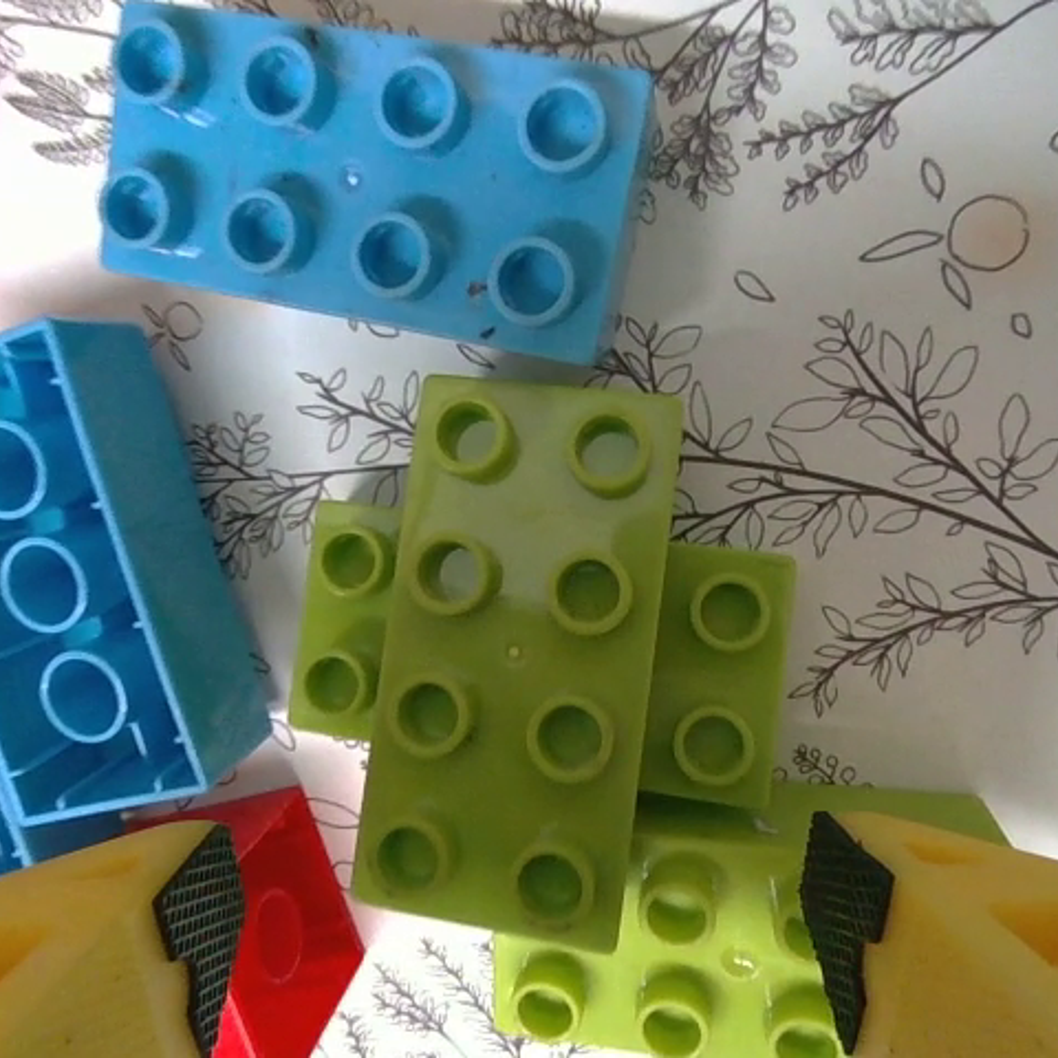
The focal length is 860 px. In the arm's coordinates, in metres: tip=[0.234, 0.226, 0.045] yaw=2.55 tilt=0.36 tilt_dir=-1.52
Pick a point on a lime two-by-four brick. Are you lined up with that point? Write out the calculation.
Lime two-by-four brick: at (519, 662)
Spot straight below the gripper: (527, 844)
Error right in the image ~ -0.002 m
Error up in the image ~ 0.019 m
Image right, in the arm's axes = (cos(yaw), sin(yaw)) = (cos(2.55), sin(2.55)) = (-0.830, 0.558)
Image up, in the arm's axes = (-sin(yaw), cos(yaw)) = (-0.558, -0.830)
Move = error right * image right + error up * image up = -0.002 * (-0.830, 0.558) + 0.019 * (-0.558, -0.830) = (-0.009, -0.017) m
Target = tip + move = (0.234, 0.226) + (-0.009, -0.017) = (0.225, 0.209) m
Distance to move = sqrt((-0.009)**2 + (-0.017)**2) = 0.019 m
Lined up (within 0.02 m)? 0.019 < 0.02, so yes
